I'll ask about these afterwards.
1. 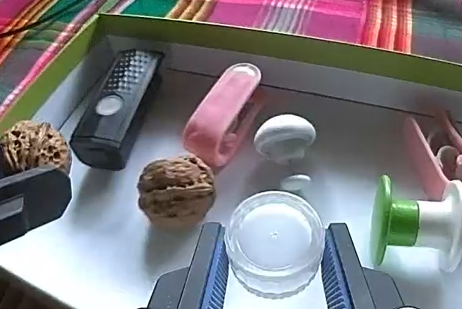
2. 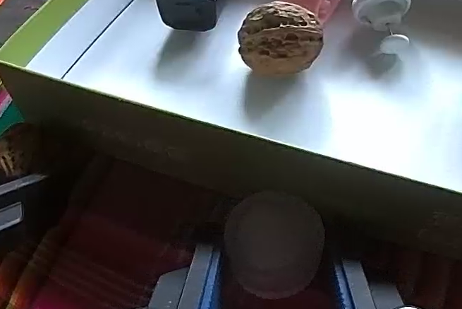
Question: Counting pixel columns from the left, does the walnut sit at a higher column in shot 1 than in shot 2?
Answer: No

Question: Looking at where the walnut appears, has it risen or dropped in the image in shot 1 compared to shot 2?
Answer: Dropped

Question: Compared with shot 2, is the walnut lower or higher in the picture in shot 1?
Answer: Lower

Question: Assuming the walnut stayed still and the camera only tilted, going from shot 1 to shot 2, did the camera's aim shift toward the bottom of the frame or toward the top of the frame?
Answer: Toward the bottom of the frame

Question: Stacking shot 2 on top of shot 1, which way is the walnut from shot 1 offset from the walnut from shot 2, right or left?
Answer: Left

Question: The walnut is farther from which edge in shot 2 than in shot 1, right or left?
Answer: Left

